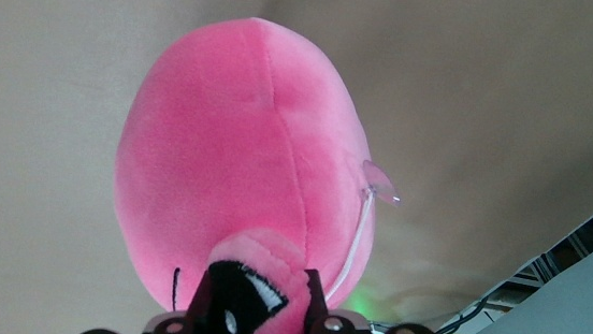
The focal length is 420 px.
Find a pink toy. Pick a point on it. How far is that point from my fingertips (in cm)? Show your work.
Where the fingertips would meet: at (262, 290), depth ≈ 16.4 cm
Pink toy: at (245, 172), depth ≈ 15.5 cm
Forward = object depth - fingertip depth = 15.5 - 16.4 = -0.9 cm
Right of the fingertips ≈ -0.6 cm
Down from the fingertips ≈ -4.7 cm
Distance = √(forward² + right² + down²) = √((-0.9)² + (-0.6)² + (-4.7)²) = 4.8 cm
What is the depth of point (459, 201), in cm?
68.9
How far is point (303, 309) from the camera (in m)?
0.125
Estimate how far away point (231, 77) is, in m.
0.175
